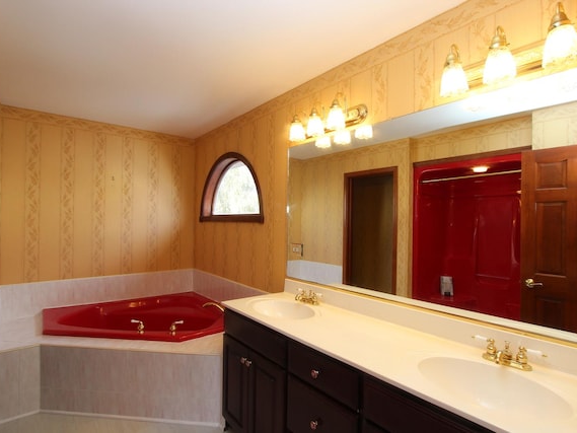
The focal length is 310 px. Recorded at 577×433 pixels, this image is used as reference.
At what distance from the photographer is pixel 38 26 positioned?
162 cm

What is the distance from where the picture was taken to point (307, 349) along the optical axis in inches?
54.0

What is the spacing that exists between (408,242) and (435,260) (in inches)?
6.3

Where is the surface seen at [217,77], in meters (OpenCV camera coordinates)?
(-0.48, -0.95, 2.15)

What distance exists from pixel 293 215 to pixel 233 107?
113 cm

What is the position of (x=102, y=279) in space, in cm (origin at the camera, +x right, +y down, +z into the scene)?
(-187, 63, 320)

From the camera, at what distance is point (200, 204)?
142 inches

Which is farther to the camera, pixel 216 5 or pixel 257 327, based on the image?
pixel 257 327

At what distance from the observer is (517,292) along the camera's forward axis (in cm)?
123

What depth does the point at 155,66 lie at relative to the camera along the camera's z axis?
6.61 ft

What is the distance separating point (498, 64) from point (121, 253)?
3.45 m

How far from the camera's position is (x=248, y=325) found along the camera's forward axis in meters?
1.77

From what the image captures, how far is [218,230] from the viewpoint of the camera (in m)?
3.28

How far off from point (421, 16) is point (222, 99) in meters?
1.58

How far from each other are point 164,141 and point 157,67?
5.41ft

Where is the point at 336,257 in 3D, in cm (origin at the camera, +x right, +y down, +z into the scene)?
(31, 26, 202)

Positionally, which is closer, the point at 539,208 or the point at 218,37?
the point at 539,208

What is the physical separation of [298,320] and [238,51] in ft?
5.09

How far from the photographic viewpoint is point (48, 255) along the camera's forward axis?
117 inches

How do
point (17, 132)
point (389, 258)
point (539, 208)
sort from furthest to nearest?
point (17, 132) → point (389, 258) → point (539, 208)

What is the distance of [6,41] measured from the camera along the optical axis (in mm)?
1752

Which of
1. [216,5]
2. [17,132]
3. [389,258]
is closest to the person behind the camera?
[216,5]

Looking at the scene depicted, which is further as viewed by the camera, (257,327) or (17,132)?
(17,132)
